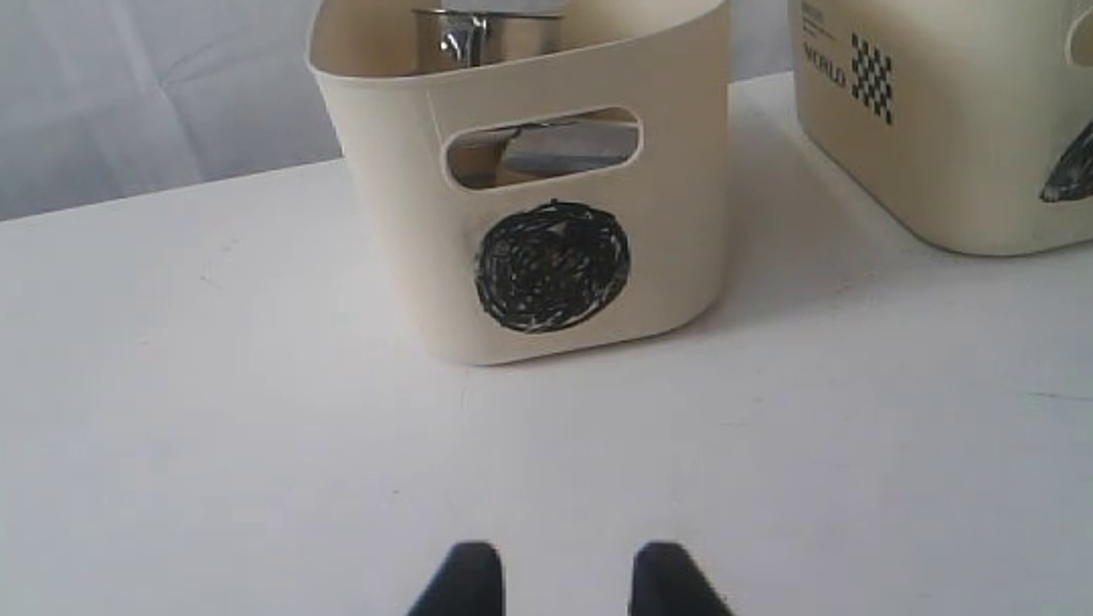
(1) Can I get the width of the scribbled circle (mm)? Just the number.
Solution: 73
